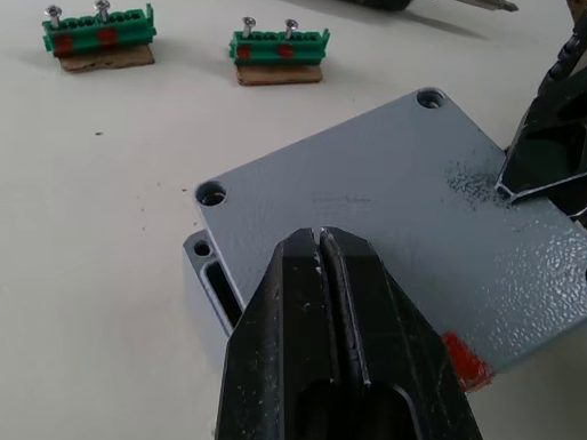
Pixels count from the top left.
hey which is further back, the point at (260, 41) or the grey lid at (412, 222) the point at (260, 41)
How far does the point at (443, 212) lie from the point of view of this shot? 0.114 m
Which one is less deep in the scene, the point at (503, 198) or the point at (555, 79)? the point at (503, 198)
